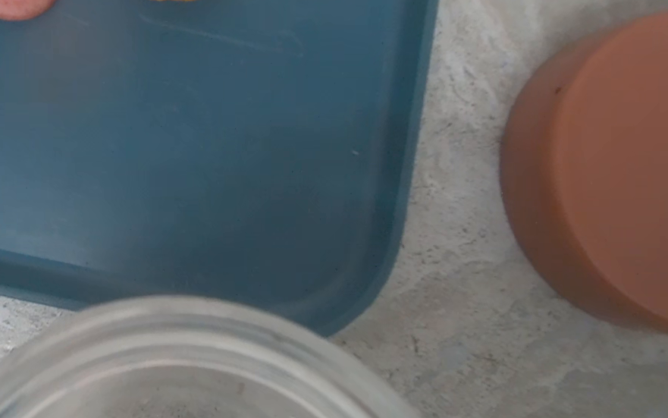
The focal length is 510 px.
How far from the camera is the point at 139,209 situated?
0.148 metres

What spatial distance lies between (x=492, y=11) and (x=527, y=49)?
15mm

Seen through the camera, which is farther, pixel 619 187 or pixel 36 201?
pixel 619 187

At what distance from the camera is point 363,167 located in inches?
6.46

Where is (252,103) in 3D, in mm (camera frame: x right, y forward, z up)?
(-25, 156, 30)

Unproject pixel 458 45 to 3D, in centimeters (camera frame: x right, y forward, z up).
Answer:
(3.6, 17.4, 4.7)

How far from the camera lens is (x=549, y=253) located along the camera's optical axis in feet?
0.556

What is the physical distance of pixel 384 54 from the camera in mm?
166

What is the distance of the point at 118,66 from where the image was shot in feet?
0.479

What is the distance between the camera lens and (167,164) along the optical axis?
0.150 metres

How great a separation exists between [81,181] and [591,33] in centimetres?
15.8

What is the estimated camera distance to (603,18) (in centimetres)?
18.4

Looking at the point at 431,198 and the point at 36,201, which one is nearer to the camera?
the point at 36,201

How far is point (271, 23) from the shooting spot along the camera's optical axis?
0.517ft

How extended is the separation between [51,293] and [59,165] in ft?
0.120

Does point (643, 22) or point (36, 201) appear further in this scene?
point (643, 22)

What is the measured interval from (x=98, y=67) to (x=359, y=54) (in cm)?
8.2

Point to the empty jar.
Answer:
[181,360]
